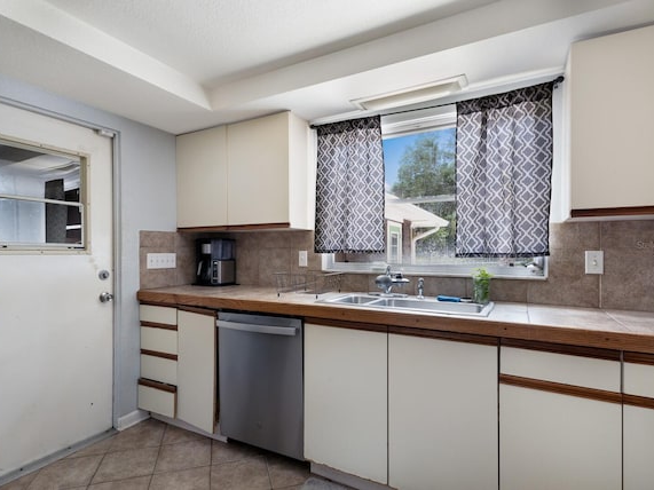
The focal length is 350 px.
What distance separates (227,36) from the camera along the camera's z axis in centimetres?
173

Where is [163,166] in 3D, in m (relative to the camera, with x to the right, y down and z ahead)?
(-1.29, -0.61, 2.70)

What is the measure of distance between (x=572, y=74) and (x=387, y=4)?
0.87 m

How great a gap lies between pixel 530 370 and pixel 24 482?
2.55 meters

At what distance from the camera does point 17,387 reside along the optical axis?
1.85m

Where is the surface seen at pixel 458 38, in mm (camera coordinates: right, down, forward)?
(590, -930, 1602)

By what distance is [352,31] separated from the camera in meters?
1.74

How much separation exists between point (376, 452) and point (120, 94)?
241cm

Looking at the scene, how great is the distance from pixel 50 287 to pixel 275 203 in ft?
4.71

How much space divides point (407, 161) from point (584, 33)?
1088 mm

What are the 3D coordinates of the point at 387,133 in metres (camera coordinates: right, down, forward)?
(0.42, -0.77, 2.44)

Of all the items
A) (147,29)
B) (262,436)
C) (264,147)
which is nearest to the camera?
(147,29)

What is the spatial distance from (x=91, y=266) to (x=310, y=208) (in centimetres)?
152

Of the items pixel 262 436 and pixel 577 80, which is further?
pixel 262 436

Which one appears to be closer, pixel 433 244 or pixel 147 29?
pixel 147 29

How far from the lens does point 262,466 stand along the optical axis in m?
1.98

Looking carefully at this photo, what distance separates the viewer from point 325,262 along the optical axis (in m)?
2.61

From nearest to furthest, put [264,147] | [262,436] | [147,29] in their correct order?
1. [147,29]
2. [262,436]
3. [264,147]

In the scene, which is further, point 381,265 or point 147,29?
point 381,265

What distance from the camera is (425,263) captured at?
2.33m

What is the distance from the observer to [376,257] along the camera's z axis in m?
2.49

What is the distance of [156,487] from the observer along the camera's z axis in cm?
178

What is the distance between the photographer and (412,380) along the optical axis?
1.63 meters
